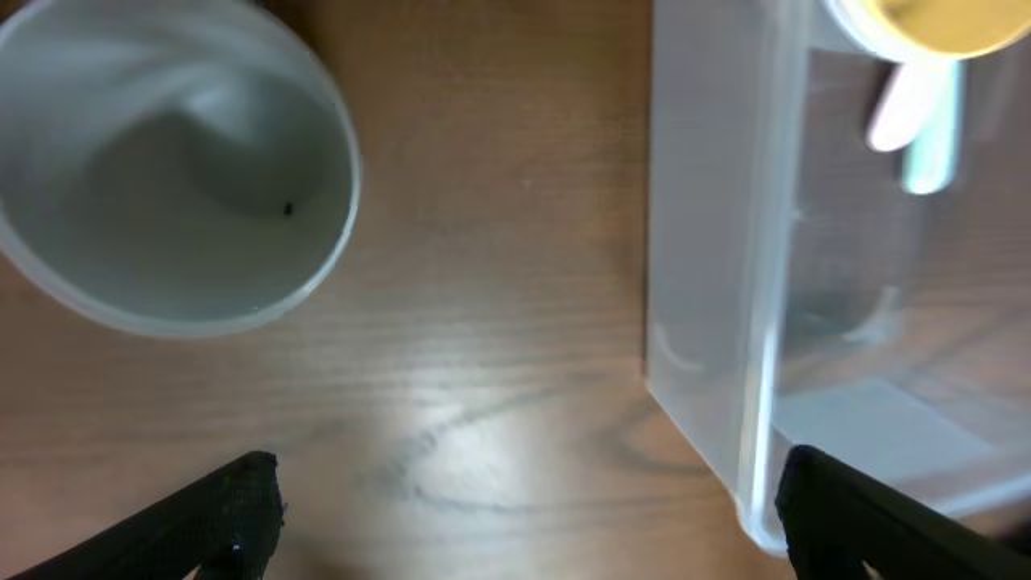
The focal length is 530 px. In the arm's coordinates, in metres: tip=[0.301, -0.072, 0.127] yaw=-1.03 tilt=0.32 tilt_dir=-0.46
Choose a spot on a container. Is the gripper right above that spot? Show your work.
Container: pixel (840, 287)
Spot straight below the gripper: (429, 282)
Error right in the image ≈ 0.220 m
Error up in the image ≈ -0.017 m
Image right, in the arm's axes = (cos(yaw), sin(yaw)) = (cos(-1.03), sin(-1.03)) = (0.515, -0.857)
Image up, in the arm's axes = (-sin(yaw), cos(yaw)) = (0.857, 0.515)
Move = error right × image right + error up × image up = 0.220 × (0.515, -0.857) + (-0.017) × (0.857, 0.515) = (0.099, -0.197) m
New position = tip + move = (0.301, -0.072) + (0.099, -0.197) = (0.400, -0.269) m
Distance to move = √(0.099² + (-0.197)²) = 0.220 m
Lined up (within 0.02 m)? 0.220 ≥ 0.02, so no
